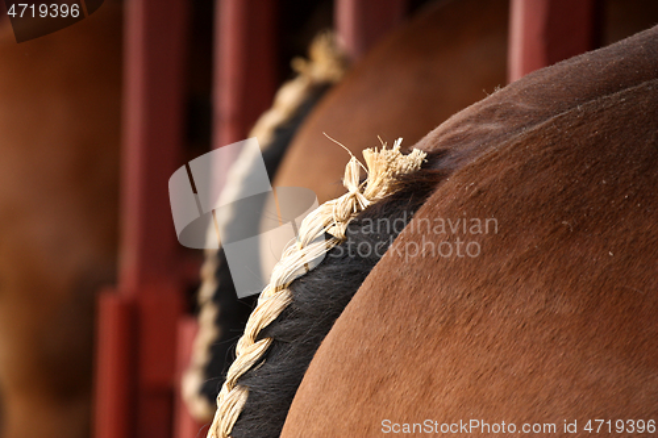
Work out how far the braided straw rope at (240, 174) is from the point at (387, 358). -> 534 mm.
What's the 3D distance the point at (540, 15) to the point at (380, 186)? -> 280 mm.
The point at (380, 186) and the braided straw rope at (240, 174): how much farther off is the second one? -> 476 mm.
